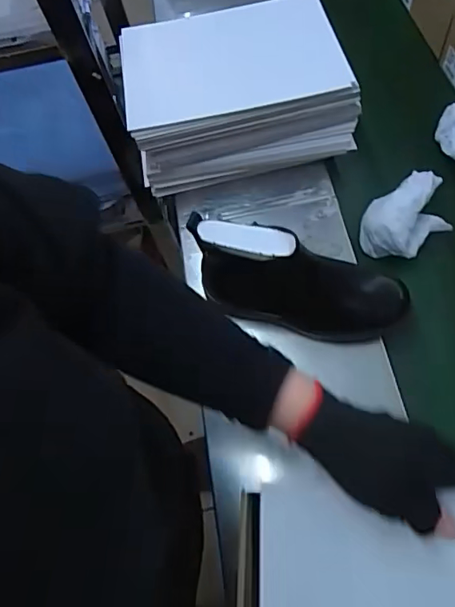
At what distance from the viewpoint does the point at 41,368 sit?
51.8cm

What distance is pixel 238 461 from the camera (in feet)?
1.69

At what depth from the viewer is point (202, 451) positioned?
522mm

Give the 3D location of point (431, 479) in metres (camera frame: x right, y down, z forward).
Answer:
(0.143, 0.112, 0.380)

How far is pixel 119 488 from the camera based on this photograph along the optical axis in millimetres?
517

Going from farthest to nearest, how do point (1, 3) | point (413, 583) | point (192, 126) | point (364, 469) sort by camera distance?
point (1, 3), point (192, 126), point (413, 583), point (364, 469)

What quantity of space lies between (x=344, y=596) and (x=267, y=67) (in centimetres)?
62.4

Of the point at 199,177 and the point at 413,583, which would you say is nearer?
the point at 413,583

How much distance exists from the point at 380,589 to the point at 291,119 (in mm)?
504

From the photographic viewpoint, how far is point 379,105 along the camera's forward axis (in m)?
0.97

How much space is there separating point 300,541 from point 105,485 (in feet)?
0.59

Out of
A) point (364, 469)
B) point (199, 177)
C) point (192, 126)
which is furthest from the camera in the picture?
point (199, 177)

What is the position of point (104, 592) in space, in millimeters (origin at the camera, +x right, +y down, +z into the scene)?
(-98, 222, 484)

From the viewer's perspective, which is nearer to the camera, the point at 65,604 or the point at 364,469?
the point at 364,469

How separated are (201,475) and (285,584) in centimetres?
10.9

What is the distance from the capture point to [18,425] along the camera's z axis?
515 mm

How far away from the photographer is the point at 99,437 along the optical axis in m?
0.52

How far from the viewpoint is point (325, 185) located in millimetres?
712

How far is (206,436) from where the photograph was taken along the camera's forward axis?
0.52 metres

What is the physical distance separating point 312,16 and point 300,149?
7.67 inches

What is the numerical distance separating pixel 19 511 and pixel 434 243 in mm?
560

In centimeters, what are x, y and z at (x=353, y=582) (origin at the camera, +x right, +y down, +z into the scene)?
(10.8, 21.8, 47.9)

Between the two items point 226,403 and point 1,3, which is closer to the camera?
point 226,403
